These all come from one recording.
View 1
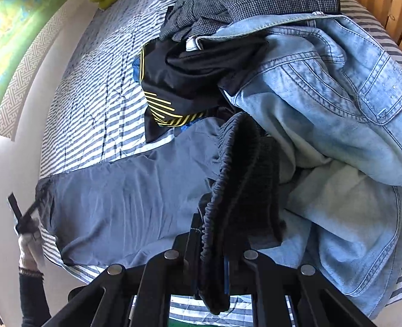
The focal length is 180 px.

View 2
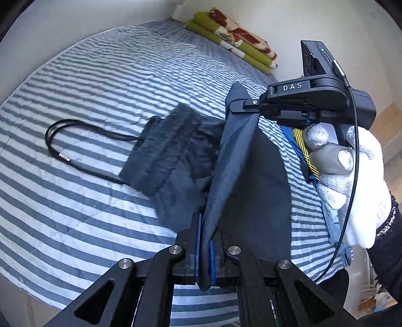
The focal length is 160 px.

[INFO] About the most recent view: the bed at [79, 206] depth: 6 inches.
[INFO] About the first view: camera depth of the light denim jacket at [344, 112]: 5 inches.
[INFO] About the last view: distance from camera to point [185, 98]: 14 inches.
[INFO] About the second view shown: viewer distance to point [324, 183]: 5 inches.
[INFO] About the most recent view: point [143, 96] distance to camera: 12 inches.
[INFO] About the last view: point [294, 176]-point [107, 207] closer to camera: Point [107, 207].
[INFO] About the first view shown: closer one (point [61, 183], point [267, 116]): Point [267, 116].
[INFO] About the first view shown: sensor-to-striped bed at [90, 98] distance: 19 inches.
